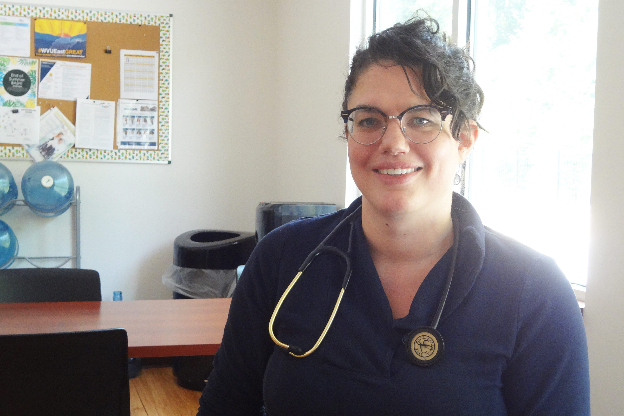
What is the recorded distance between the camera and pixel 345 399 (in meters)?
0.80

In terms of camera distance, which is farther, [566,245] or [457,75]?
[566,245]

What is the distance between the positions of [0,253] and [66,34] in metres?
1.55

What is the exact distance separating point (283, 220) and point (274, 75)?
1766 millimetres

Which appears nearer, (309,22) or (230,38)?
(309,22)

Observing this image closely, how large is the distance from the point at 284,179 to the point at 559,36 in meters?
2.28

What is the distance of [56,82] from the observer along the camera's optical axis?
3385 millimetres

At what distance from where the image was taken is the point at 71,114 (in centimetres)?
341

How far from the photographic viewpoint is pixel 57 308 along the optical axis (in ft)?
5.65

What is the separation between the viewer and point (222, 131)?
3.72 m

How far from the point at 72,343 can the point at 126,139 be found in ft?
8.96

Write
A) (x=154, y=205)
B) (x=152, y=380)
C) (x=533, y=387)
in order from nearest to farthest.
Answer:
(x=533, y=387), (x=152, y=380), (x=154, y=205)

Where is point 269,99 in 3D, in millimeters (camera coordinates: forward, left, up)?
(3812, 329, 850)

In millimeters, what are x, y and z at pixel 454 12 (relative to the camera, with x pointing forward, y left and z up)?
(1899, -555, 760)

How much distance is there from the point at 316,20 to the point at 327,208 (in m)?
1.21

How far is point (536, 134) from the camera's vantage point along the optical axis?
1633 millimetres

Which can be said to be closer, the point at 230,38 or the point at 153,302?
the point at 153,302

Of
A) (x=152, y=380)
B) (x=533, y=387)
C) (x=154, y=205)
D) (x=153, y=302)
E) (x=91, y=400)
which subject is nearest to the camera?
(x=533, y=387)

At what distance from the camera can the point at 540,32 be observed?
1.60 meters

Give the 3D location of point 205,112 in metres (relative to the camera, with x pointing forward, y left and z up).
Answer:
(3.68, 0.80, 0.72)

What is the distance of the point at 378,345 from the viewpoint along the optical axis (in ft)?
2.68

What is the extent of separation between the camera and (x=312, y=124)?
9.81 feet

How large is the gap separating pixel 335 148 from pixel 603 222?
5.20ft
